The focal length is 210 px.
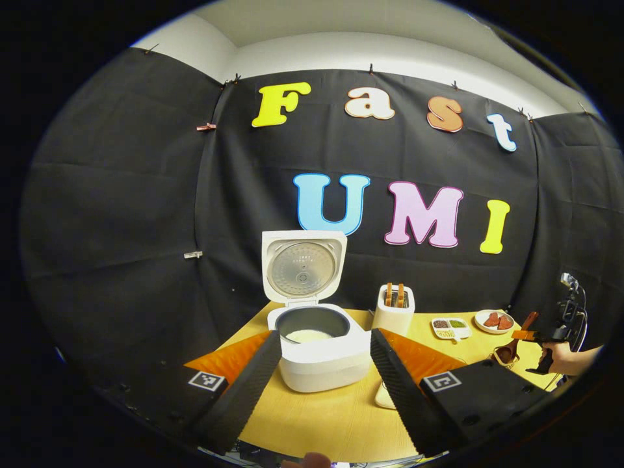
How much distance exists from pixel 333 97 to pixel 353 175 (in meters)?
0.480

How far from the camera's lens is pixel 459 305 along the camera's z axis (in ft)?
2.260

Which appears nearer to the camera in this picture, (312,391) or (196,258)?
(312,391)

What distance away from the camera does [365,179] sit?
81.0 cm

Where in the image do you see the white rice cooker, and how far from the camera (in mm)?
[322,354], 344 mm

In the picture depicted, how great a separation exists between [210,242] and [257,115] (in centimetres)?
77.7

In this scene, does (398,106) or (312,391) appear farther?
(398,106)

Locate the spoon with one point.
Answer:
(510, 349)

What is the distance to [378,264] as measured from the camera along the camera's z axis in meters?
0.806

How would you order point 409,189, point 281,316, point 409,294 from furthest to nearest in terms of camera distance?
point 409,189 > point 409,294 > point 281,316

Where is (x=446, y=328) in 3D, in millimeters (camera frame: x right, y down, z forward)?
(511, 413, 600)

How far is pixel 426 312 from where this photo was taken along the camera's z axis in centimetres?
74.0

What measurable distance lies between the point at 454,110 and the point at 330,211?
2.790 ft

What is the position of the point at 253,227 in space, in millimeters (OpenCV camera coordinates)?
(-272, -36, 935)

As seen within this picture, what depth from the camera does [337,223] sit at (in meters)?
0.860

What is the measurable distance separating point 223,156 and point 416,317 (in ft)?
4.069

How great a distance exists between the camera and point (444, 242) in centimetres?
70.9

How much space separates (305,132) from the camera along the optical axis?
2.785 feet

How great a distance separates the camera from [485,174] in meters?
0.637
